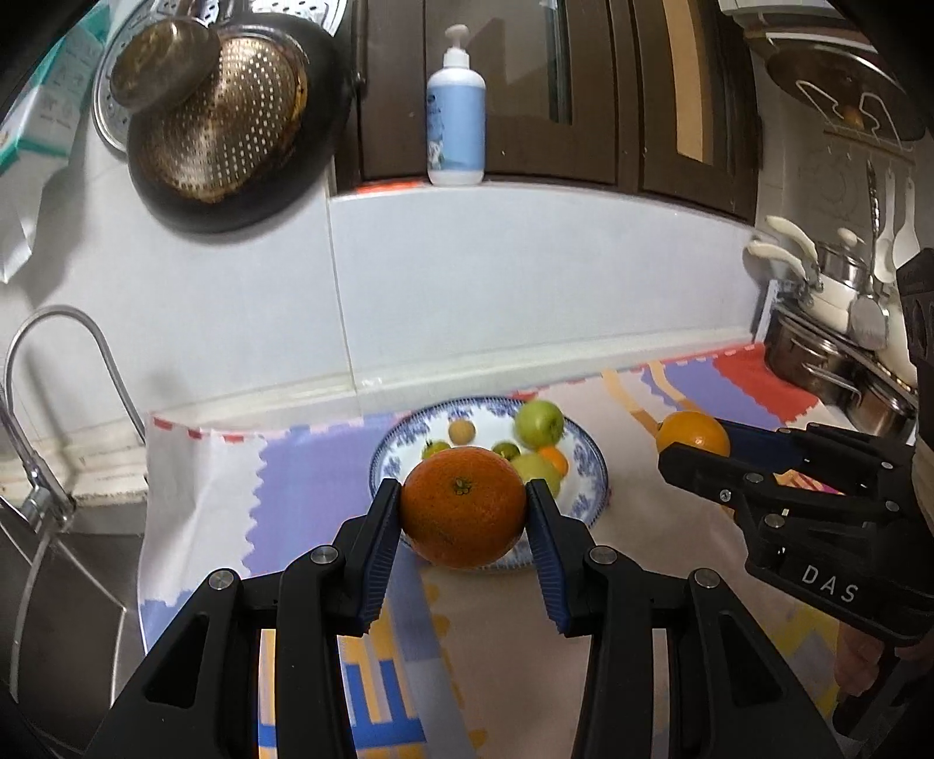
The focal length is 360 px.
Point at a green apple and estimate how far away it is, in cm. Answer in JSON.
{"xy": [540, 420], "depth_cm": 33.3}
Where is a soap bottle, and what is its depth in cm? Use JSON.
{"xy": [455, 98], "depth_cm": 25.5}
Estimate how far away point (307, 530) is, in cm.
27.4
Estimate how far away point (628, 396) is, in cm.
43.3
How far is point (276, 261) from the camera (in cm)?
29.3
